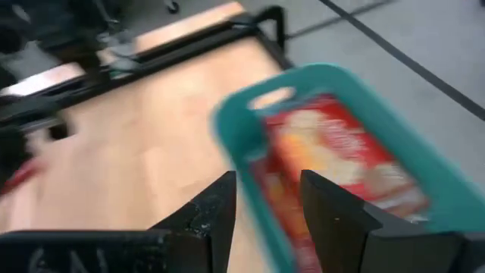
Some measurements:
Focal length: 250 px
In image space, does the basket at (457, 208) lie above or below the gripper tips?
The basket at (457, 208) appears below the gripper tips in the 2D image.
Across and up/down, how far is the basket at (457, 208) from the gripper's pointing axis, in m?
It's 0.179 meters to the right and 0.079 meters down.
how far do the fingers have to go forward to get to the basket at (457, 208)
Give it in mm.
Around 85 millimeters forward.
